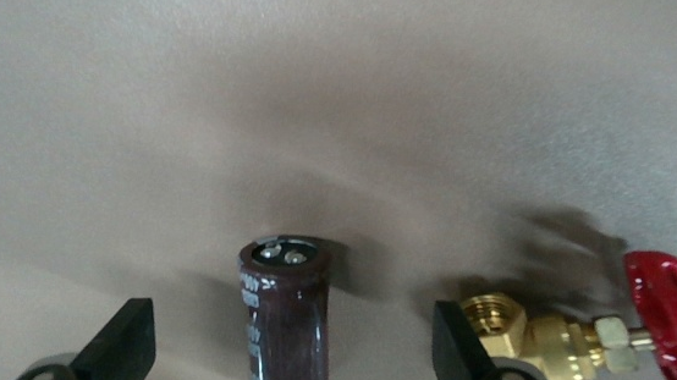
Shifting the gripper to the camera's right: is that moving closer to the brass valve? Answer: yes
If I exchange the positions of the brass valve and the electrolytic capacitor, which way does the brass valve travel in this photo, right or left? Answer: left
